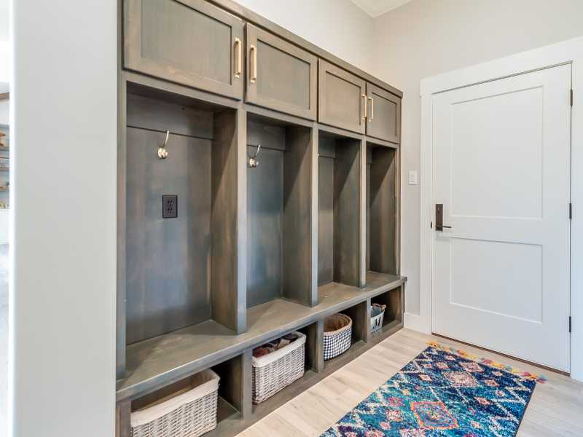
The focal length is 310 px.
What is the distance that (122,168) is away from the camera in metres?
1.22

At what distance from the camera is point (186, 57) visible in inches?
54.8

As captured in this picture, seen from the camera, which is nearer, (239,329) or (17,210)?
(17,210)

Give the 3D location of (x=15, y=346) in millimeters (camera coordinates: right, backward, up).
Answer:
(-801, -913, -371)

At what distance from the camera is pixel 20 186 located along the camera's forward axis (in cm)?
92

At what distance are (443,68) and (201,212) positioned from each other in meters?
2.33

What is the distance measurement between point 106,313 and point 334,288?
1686 mm

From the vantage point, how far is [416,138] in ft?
9.20

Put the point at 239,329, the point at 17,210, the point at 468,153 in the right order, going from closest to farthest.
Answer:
the point at 17,210 < the point at 239,329 < the point at 468,153

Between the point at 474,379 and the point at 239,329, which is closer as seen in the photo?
the point at 239,329

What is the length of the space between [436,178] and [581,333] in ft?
4.68

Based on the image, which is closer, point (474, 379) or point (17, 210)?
point (17, 210)

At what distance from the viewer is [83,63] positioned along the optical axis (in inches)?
40.6

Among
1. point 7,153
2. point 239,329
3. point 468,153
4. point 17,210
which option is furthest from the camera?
point 7,153

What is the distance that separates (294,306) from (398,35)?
8.69 ft

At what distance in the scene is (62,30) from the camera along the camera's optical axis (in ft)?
3.21

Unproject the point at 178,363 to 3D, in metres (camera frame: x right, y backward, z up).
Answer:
(-0.48, -1.34, -0.62)

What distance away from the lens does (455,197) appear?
2586mm

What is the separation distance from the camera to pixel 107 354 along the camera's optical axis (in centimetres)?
110

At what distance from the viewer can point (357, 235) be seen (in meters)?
2.46

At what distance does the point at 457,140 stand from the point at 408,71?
0.81 metres

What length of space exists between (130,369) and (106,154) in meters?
0.87

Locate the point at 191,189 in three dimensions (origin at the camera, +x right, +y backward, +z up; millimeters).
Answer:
(-550, -1725, 162)
